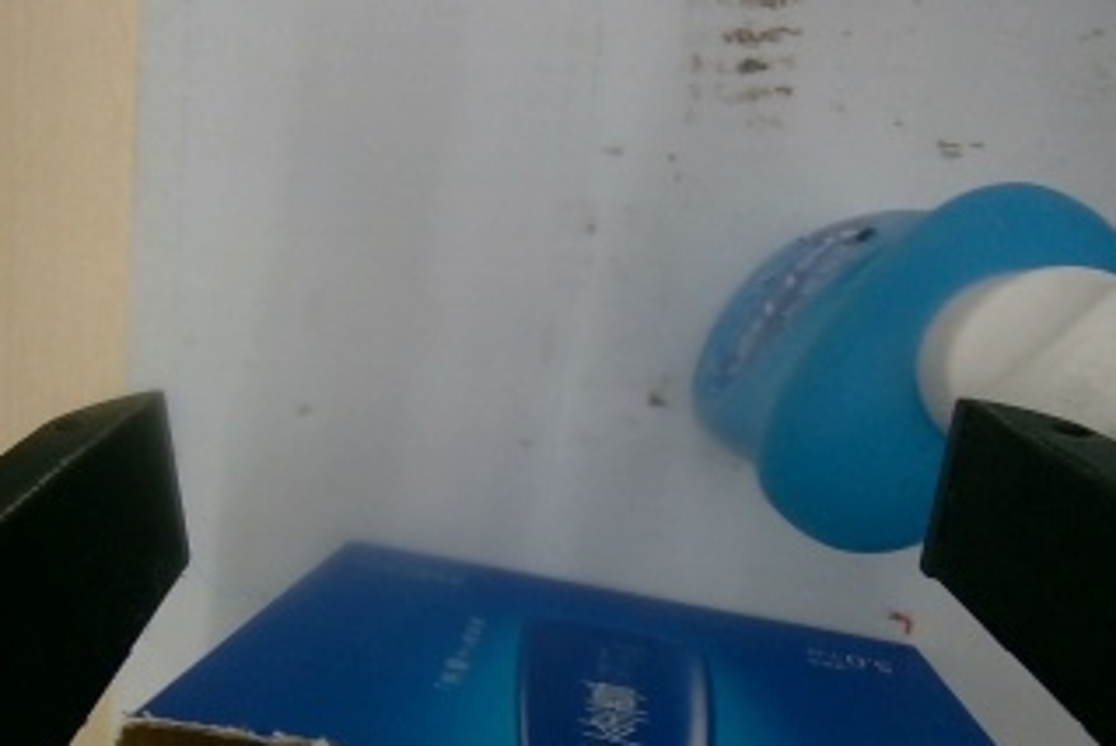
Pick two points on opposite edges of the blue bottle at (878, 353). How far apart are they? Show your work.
Physical size ~ 7.8 cm
Edges: (766, 492), (1016, 185)
Apparent size = sqrt((1016 - 766)**2 + (492 - 185)**2) = 396 px
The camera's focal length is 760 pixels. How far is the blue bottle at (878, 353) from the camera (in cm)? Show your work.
Depth = focal length * physical size / apparent size = 760 * 7.8 / 396 = 15.0 cm
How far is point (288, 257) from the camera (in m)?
0.338
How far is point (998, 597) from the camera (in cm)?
8.2
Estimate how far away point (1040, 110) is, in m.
0.278
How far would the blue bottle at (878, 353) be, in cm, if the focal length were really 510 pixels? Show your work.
Depth = focal length * physical size / apparent size = 510 * 7.8 / 396 = 10.0 cm
